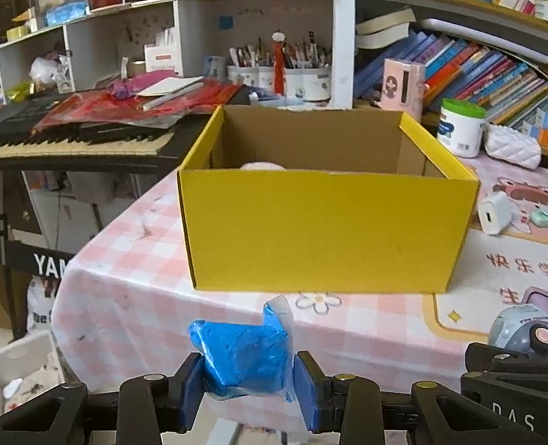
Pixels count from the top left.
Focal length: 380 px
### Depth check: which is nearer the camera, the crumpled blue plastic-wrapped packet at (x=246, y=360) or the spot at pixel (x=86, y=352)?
the crumpled blue plastic-wrapped packet at (x=246, y=360)

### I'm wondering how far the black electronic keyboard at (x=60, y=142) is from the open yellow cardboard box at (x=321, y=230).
66.7 centimetres

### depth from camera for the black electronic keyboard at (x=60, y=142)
70.4 centimetres

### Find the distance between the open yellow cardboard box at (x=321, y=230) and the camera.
29.5 centimetres

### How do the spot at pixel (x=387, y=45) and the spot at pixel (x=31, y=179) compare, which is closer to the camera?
the spot at pixel (x=387, y=45)

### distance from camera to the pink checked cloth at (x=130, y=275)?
34.5 centimetres

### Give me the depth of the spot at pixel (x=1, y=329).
117.2 centimetres

